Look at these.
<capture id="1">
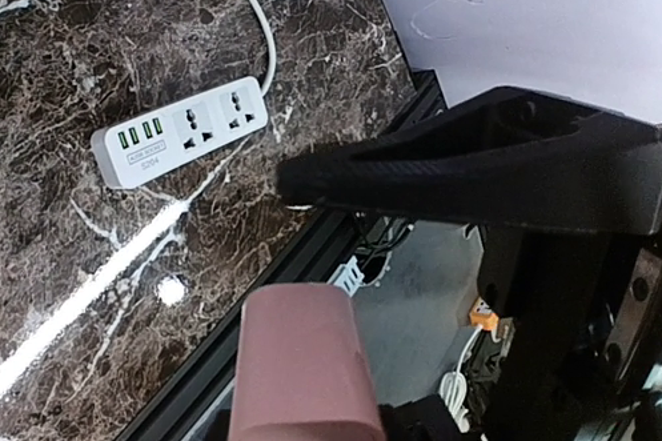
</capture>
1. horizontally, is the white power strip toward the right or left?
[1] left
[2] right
[1] left
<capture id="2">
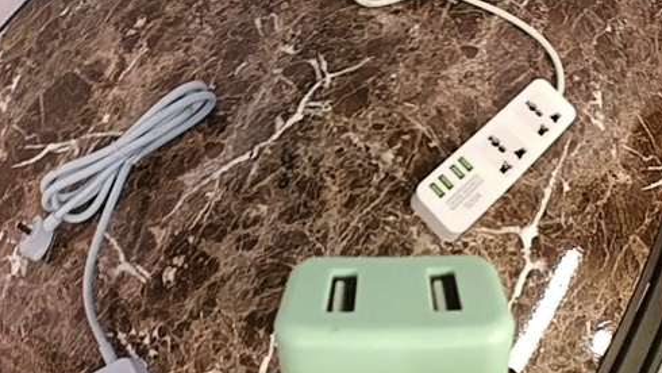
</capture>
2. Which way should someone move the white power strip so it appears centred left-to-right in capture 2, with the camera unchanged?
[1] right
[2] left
[2] left
